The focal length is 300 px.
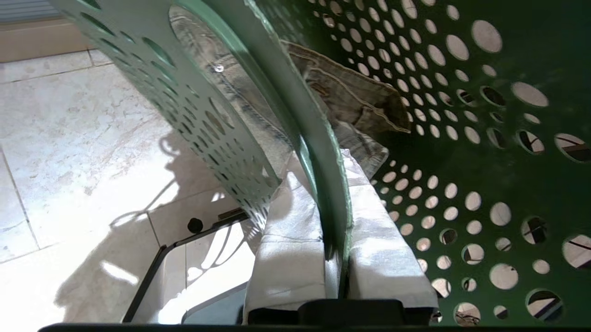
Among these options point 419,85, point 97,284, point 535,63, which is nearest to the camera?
point 535,63

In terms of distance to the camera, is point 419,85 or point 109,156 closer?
point 419,85

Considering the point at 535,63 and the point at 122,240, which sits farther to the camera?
the point at 122,240

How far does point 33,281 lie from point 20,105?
344mm

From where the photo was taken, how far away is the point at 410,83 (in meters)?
0.23

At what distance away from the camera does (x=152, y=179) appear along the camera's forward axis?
0.65 m

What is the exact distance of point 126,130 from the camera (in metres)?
0.65

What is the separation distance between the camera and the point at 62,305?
56.0cm

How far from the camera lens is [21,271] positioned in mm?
553

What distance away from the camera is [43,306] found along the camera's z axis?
0.55 metres

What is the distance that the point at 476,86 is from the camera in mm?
177

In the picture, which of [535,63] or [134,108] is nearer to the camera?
[535,63]

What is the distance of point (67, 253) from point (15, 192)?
0.15 meters

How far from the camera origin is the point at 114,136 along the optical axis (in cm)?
64.0

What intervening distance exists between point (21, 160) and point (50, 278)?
0.23 meters

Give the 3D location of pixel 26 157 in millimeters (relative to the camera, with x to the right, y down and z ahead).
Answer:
(-527, -23, 587)

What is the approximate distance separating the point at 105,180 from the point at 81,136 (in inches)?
4.09

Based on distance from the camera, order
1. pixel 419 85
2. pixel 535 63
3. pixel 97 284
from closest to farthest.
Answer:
1. pixel 535 63
2. pixel 419 85
3. pixel 97 284

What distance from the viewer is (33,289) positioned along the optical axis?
55.3 centimetres

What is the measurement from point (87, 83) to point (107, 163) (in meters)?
0.18

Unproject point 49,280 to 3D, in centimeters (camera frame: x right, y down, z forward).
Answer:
(-46.1, 20.8, 56.1)

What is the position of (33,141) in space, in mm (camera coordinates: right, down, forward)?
(-520, -54, 594)

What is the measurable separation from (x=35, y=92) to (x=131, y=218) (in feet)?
1.06
